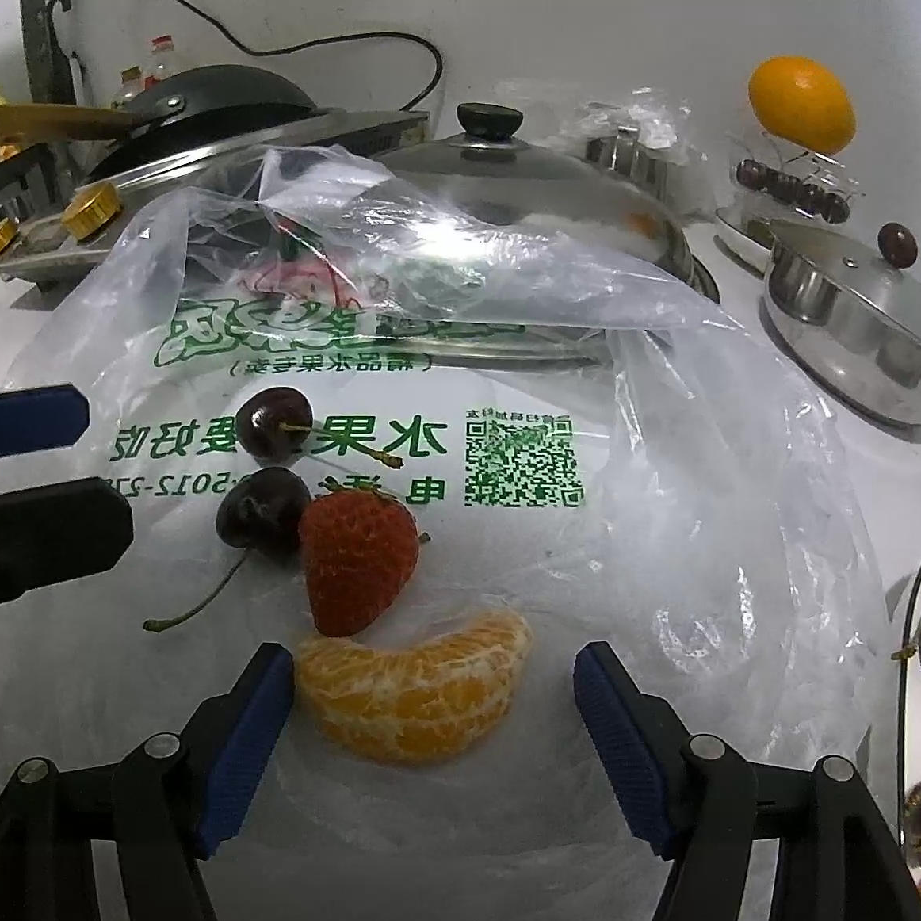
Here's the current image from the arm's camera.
- Say right or left: which way should the plastic bag at (680, 520) move to be centred horizontally in this photo?
= left
- Estimate the width of the strawberry at (359, 538): is it above 1cm? Return a boolean.
= True
- So if the strawberry at (359, 538) were to go to where the plastic bag at (680, 520) is, what's that move in the camera's left/right, up/down and forward/back? [cm] Positive means left and up and forward.
= -9.2, +0.4, +1.3
